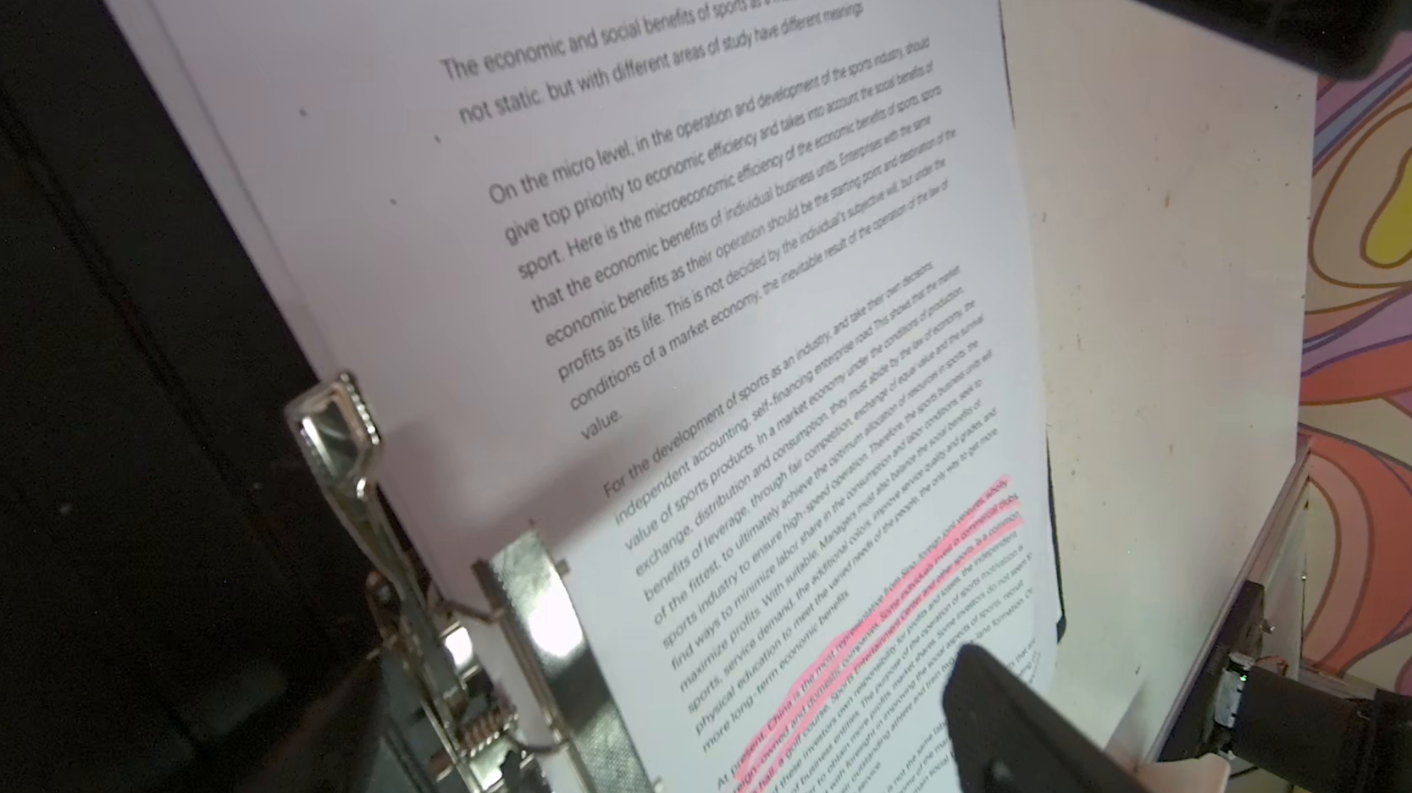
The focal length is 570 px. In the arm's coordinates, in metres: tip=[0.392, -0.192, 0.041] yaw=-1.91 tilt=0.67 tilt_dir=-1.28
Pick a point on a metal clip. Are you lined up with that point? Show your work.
Metal clip: pixel (567, 691)
Going straight down, the gripper lands at: (570, 614)
Offset right in the picture: about -0.013 m
Offset up in the picture: about 0.004 m
Picture right, in the arm's axes = (cos(yaw), sin(yaw)) = (cos(-1.91), sin(-1.91)) = (-0.333, -0.943)
Picture up, in the arm's axes = (-sin(yaw), cos(yaw)) = (0.943, -0.333)
Move = offset right * picture right + offset up * picture up = -0.013 * (-0.333, -0.943) + 0.004 * (0.943, -0.333) = (0.008, 0.011) m
Goal = tip + move = (0.392, -0.192) + (0.008, 0.011) = (0.400, -0.181) m
Distance to move = sqrt(0.008^2 + 0.011^2) = 0.014 m
Lined up (within 0.02 m)? 0.014 < 0.02, so yes
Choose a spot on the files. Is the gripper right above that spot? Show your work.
Files: pixel (716, 261)
Going straight down, the gripper lands at: (570, 614)
Offset right in the picture: about 0.037 m
Offset up in the picture: about 0.070 m
Picture right, in the arm's axes = (cos(yaw), sin(yaw)) = (cos(-1.91), sin(-1.91)) = (-0.333, -0.943)
Picture up, in the arm's axes = (-sin(yaw), cos(yaw)) = (0.943, -0.333)
Move = offset right * picture right + offset up * picture up = 0.037 * (-0.333, -0.943) + 0.070 * (0.943, -0.333) = (0.054, -0.058) m
Goal = tip + move = (0.392, -0.192) + (0.054, -0.058) = (0.446, -0.250) m
Distance to move = sqrt(0.054^2 + (-0.058)^2) = 0.079 m
Lined up (within 0.02 m)? 0.079 >= 0.02, so no
